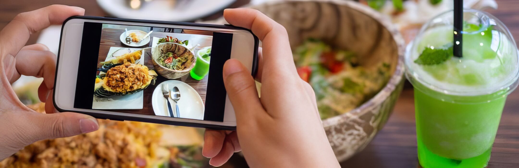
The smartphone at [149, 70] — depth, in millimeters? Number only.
273
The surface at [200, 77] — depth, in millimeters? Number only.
268
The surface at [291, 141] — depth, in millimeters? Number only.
221
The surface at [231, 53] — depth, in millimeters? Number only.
270
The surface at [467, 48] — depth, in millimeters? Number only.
266
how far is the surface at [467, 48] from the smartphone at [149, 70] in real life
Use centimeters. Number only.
21.4
